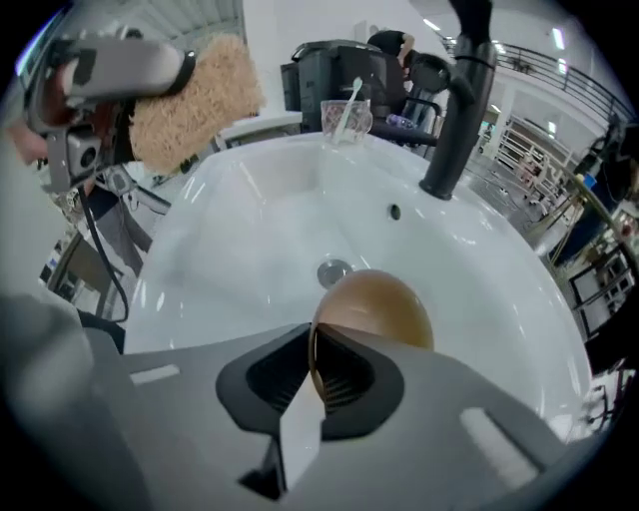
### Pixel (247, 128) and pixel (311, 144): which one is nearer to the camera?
Closer: pixel (311, 144)

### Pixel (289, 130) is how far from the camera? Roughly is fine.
The depth is 83cm.

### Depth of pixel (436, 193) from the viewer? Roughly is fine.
The depth is 16cm.

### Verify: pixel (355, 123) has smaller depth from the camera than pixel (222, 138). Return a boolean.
True

